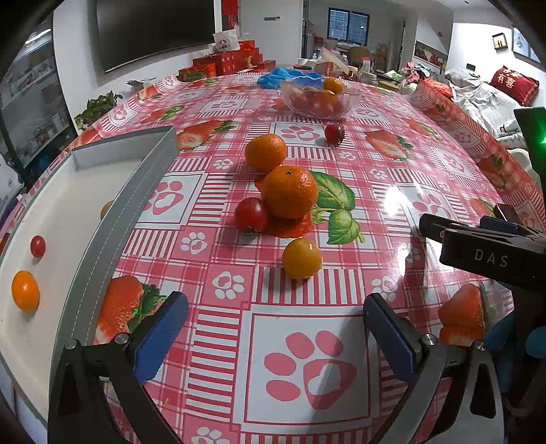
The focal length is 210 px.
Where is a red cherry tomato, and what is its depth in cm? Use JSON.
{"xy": [251, 214], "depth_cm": 13.2}
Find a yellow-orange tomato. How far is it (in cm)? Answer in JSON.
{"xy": [302, 256], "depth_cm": 11.3}
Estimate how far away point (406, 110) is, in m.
0.372
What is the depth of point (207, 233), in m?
0.145
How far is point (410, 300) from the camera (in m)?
0.113
